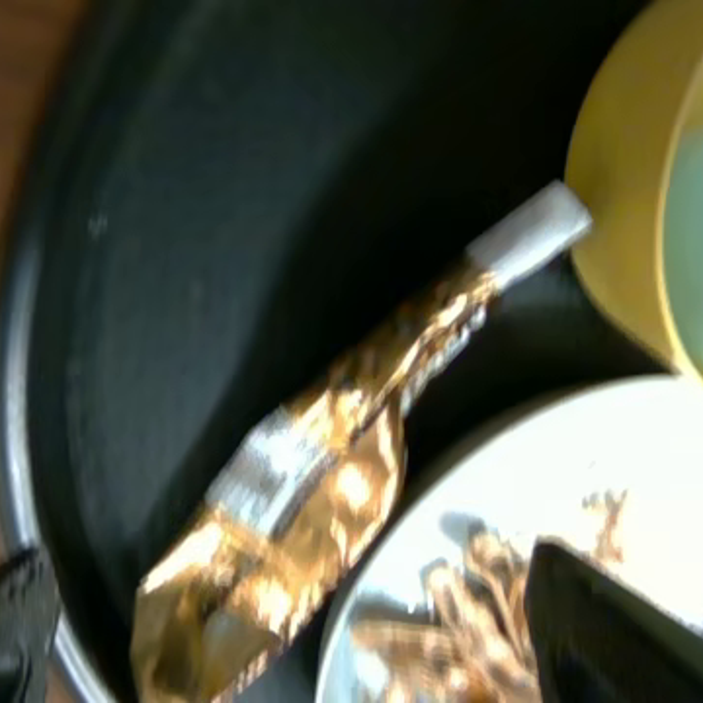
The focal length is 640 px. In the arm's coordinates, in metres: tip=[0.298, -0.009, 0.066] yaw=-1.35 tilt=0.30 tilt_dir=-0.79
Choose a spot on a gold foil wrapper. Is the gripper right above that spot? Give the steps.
Gold foil wrapper: pixel (344, 479)
Where the gripper would land: (220, 403)
Gap right in the picture ≈ 0.025 m
Gap up in the picture ≈ -0.011 m
Picture right, in the arm's axes = (cos(yaw), sin(yaw)) = (cos(-1.35), sin(-1.35)) = (0.219, -0.976)
Picture up, in the arm's axes = (-sin(yaw), cos(yaw)) = (0.976, 0.219)
Move = gap right * picture right + gap up * picture up = 0.025 * (0.219, -0.976) + (-0.011) * (0.976, 0.219) = (-0.005, -0.027) m
Target = tip + move = (0.298, -0.009) + (-0.005, -0.027) = (0.293, -0.036) m
Distance to move = sqrt((-0.005)^2 + (-0.027)^2) = 0.027 m
Lined up (within 0.02 m)? 0.027 >= 0.02, so no
